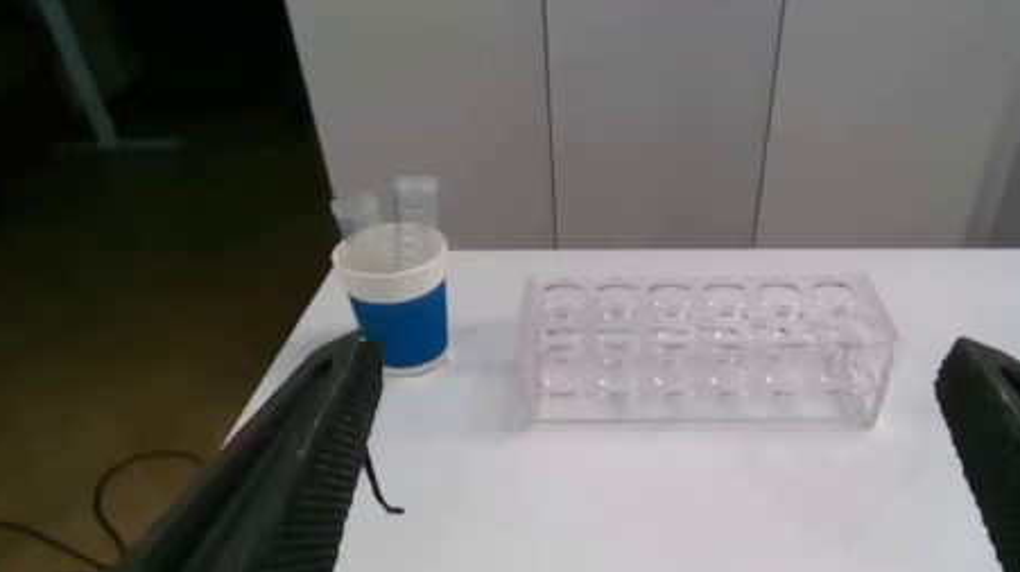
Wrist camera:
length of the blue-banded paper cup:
106 millimetres
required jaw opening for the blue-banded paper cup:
64 millimetres
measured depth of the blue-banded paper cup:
501 millimetres
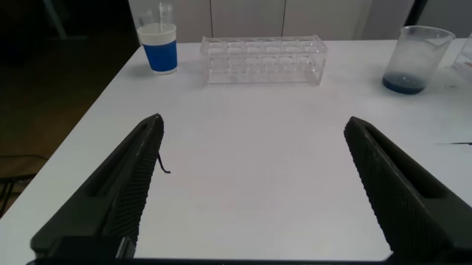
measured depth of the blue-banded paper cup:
464 millimetres
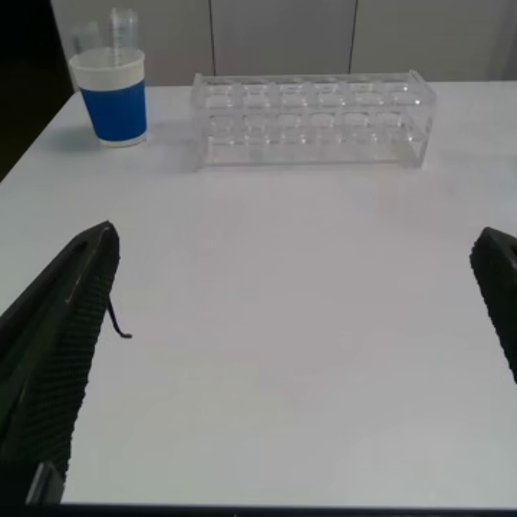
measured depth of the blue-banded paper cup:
468 millimetres
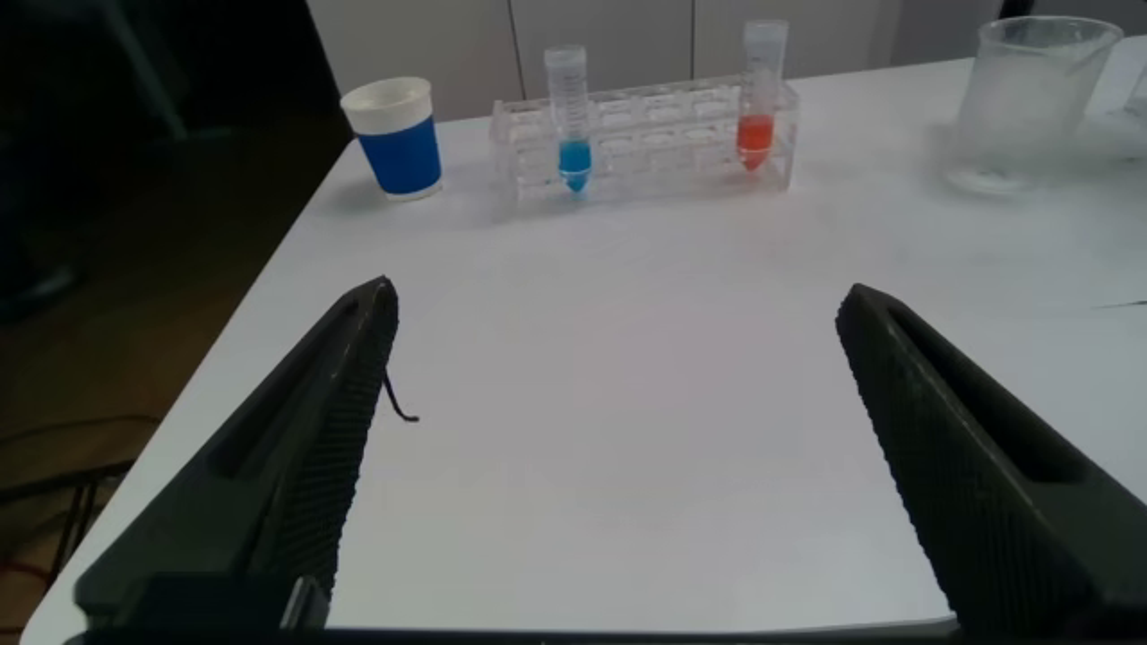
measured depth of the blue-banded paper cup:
470 millimetres
